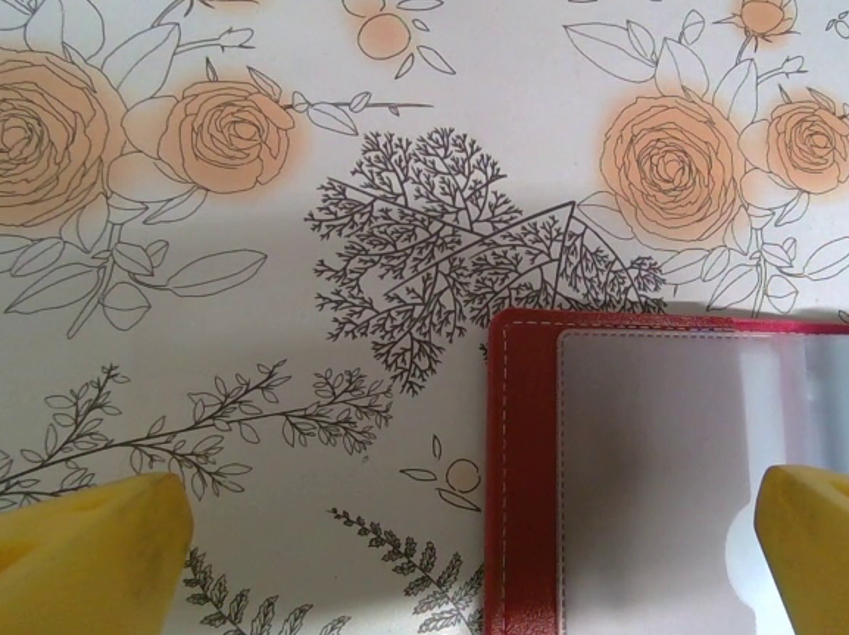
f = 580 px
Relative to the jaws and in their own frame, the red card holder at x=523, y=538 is 1 cm right, 3 cm down and 2 cm forward.
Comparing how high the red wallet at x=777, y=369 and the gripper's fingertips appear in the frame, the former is higher.
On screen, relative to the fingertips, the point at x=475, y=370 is higher.
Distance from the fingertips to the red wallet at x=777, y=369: 9 cm.
